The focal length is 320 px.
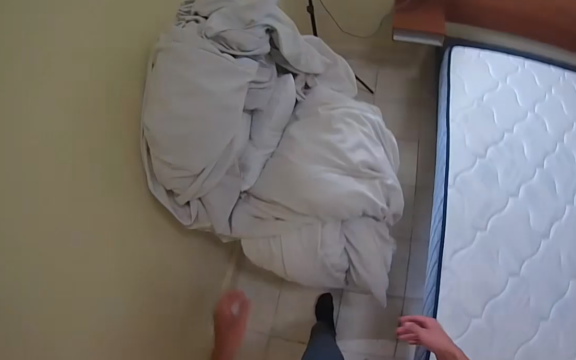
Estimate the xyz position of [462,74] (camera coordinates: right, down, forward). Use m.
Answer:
(0.818, -0.514, 1.309)

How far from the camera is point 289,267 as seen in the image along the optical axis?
995 mm

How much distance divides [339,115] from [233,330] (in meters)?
0.634

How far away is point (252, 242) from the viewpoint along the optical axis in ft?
3.443

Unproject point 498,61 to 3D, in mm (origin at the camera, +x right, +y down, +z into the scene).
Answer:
(1104, -649, 1353)

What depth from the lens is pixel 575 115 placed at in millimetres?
1208

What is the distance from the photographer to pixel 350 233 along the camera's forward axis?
3.240 ft

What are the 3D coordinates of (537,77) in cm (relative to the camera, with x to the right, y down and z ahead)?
(134.0, -57.2, 129.1)

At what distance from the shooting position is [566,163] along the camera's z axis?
104.6cm

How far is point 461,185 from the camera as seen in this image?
1.092m

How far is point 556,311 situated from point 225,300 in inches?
43.76

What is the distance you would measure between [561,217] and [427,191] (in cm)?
82.8

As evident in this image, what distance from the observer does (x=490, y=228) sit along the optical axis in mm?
981

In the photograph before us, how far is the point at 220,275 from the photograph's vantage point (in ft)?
5.036

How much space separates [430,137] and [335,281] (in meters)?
1.318

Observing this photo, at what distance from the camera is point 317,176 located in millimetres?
887
